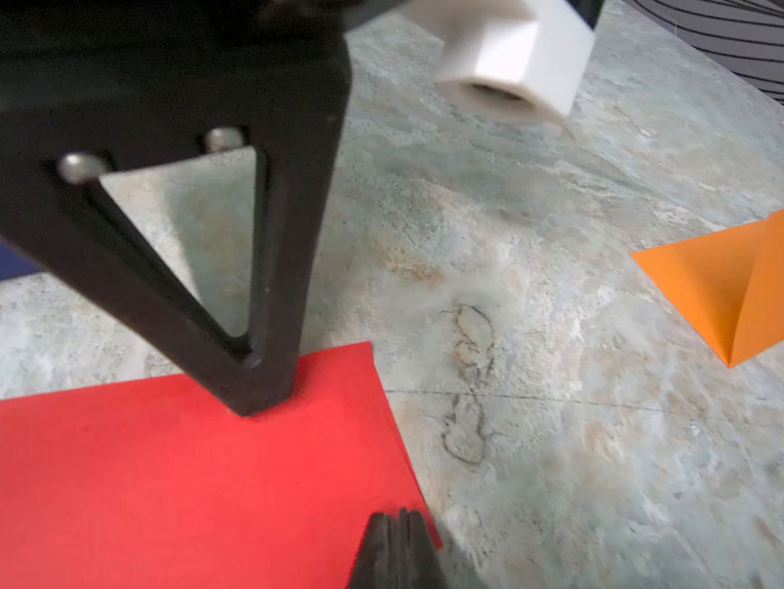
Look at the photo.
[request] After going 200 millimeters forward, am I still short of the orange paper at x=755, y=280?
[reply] No.
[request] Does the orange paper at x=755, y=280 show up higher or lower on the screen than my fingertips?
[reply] Higher.
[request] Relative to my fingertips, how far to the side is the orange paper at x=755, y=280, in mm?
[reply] Right 137 millimeters.
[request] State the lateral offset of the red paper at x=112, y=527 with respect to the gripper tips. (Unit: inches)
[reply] Left 2.6 inches.
